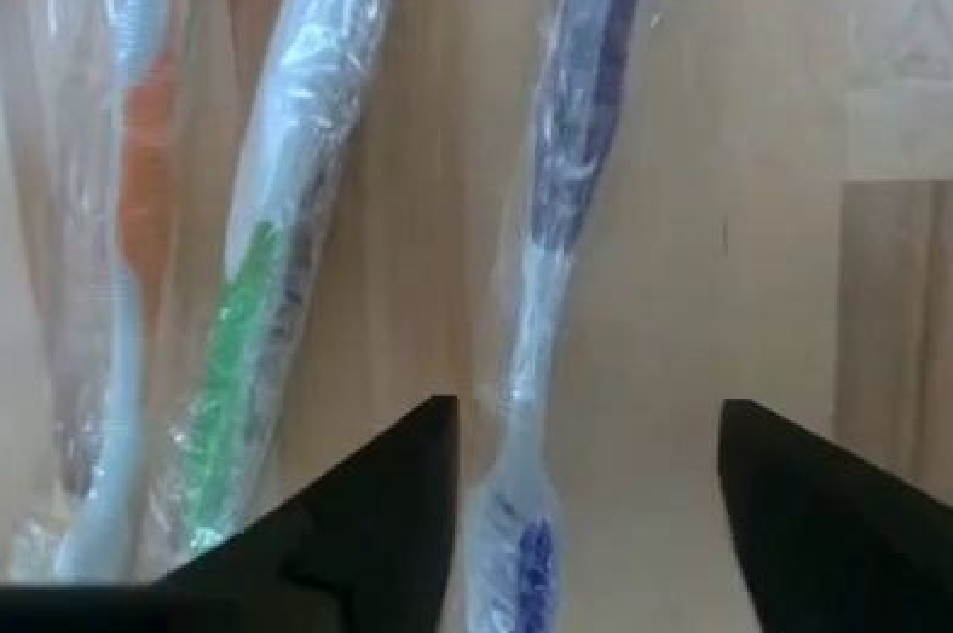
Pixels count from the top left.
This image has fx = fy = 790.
the location of the orange-marked toothbrush near (x=143, y=196) relative to the green-and-white toothbrush near (x=286, y=172), in camera left/right, up/down, forward/back: 3 centimetres to the left, 0 centimetres down and 1 centimetre forward
From the camera's view, relative to the green-and-white toothbrush near (x=286, y=172), the purple-handled toothbrush near (x=564, y=218) is on the right.
